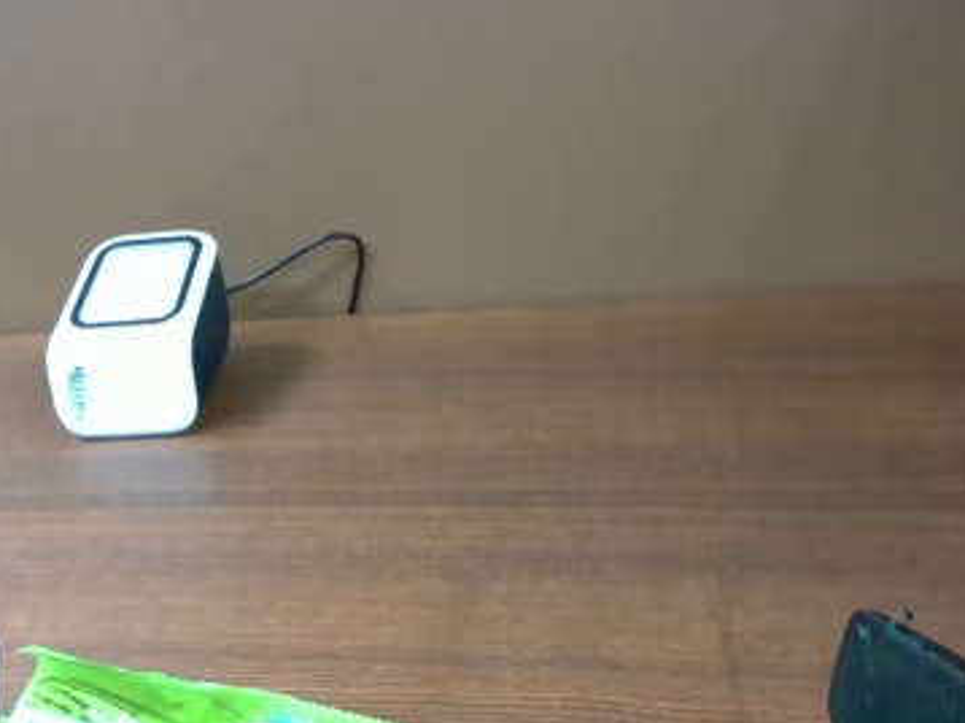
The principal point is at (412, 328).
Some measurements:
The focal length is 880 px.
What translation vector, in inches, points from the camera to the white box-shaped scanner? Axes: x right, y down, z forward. (-6.1, 0.0, 19.8)
